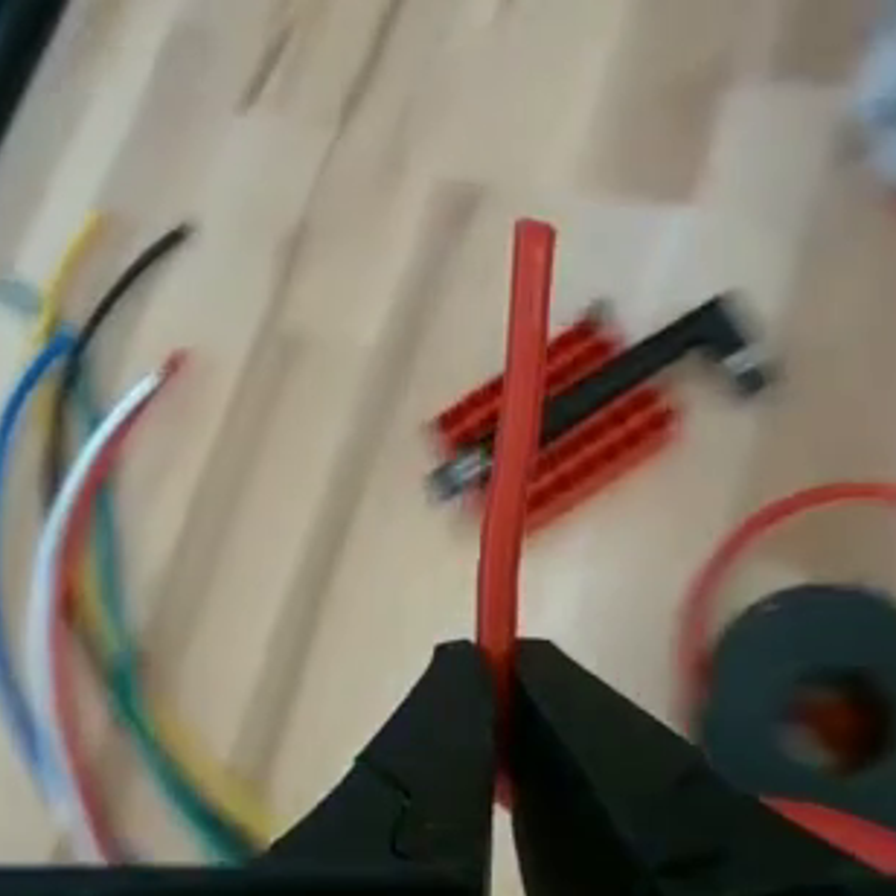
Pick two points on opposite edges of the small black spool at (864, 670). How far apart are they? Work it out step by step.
Real span ≈ 5.4 cm
Edge pixels: (821, 805), (888, 597)
Span in the image = √((888 − 821)² + (805 − 597)²) = 219 px
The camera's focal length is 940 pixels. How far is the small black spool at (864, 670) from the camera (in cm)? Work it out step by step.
Depth = focal length × real span ÷ span in the image = 940 × 5.4 ÷ 219 = 23.2 cm
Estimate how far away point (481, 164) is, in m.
0.329
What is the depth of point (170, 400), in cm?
33.0
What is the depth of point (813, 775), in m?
0.225
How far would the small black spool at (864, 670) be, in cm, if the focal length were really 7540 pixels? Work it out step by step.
Depth = focal length × real span ÷ span in the image = 7540 × 5.4 ÷ 219 = 185.9 cm
